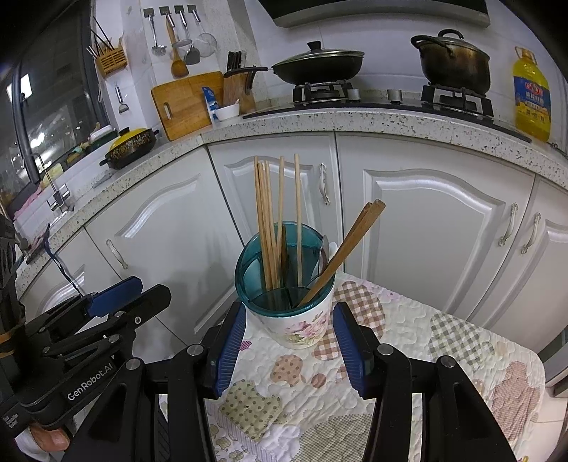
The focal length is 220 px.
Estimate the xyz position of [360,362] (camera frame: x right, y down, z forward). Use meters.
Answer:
(0.028, 0.041, 0.072)

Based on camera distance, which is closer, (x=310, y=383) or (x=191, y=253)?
(x=310, y=383)

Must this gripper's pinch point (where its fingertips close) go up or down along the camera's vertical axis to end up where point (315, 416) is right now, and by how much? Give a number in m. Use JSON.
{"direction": "down", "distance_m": 0.168}

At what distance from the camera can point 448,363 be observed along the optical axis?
2.38 inches

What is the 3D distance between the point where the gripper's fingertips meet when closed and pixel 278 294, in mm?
156

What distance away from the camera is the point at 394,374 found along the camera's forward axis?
0.204ft

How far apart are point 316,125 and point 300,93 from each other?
1.309ft

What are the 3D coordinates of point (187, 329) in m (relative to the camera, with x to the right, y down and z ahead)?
(-0.392, 0.307, 0.773)

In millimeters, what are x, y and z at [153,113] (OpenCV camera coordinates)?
(-648, -678, 759)

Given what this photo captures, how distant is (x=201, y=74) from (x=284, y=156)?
0.76m

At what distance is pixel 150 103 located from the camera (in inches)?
28.15

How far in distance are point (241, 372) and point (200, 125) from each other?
3.220 ft

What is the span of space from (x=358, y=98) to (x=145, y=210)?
25.07 inches

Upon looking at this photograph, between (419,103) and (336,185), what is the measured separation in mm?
369

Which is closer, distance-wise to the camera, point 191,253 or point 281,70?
point 281,70

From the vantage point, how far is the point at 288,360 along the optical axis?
28.5 centimetres

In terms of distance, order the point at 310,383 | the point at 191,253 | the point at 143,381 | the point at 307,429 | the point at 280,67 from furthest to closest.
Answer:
the point at 191,253
the point at 280,67
the point at 310,383
the point at 307,429
the point at 143,381

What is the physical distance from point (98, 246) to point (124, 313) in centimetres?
52.6

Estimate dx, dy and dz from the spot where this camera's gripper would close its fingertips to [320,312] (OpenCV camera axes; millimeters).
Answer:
(38, 31, 108)

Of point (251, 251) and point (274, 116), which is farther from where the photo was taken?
point (274, 116)

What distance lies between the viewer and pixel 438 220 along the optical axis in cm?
38.4

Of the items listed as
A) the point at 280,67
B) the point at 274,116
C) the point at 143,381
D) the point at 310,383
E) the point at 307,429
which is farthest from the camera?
the point at 280,67

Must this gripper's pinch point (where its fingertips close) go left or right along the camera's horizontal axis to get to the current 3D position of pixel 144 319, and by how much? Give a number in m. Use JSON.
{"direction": "left", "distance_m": 0.096}

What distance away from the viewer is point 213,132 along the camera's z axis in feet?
1.81

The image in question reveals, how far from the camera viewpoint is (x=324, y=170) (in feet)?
1.55

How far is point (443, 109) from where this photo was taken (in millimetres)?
316

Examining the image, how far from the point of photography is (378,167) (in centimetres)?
39.9
